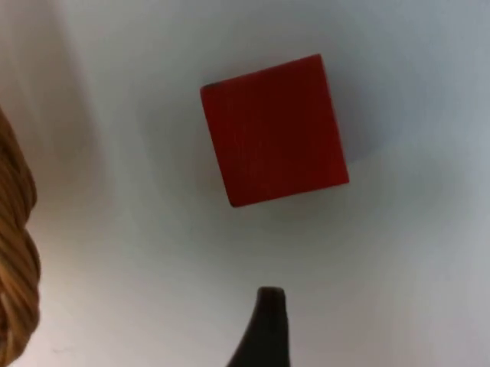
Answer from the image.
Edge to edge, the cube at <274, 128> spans 0.05 m.
